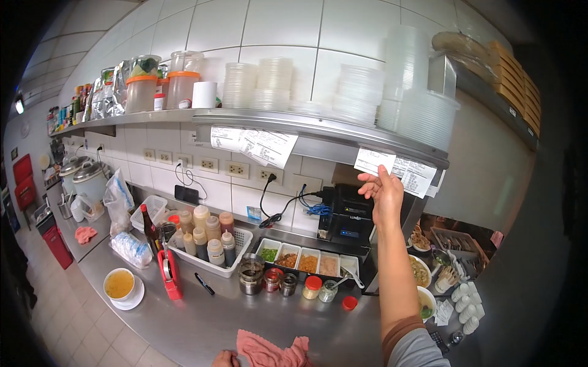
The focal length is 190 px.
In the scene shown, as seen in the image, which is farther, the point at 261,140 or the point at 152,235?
the point at 152,235

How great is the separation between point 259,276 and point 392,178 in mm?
562

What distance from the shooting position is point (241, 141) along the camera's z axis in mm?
403

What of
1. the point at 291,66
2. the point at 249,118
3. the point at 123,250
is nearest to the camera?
the point at 249,118

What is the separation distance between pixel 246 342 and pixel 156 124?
1075mm

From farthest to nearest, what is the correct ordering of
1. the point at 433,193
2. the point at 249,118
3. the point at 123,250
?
the point at 123,250
the point at 433,193
the point at 249,118

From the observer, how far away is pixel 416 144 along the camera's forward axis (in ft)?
1.051

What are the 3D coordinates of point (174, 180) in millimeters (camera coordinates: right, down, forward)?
(-621, -58, 896)

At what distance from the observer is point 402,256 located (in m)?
0.288

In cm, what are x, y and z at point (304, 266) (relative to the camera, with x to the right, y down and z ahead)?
(7.2, 33.3, 78.5)

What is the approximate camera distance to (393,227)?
0.302m

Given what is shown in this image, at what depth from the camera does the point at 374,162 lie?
352 mm

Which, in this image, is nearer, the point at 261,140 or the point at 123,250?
the point at 261,140

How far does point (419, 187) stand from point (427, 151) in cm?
8.5

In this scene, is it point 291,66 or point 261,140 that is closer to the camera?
point 261,140

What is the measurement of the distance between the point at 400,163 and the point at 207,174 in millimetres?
785

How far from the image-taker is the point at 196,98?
0.407 metres

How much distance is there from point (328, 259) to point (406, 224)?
388 mm

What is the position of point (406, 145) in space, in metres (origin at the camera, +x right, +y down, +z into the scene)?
(0.243, -0.094, 0.327)

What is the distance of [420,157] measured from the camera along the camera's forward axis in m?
0.328

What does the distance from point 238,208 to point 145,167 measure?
2.324 feet

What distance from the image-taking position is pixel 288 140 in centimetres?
38.1

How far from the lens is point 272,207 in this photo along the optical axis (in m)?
0.825
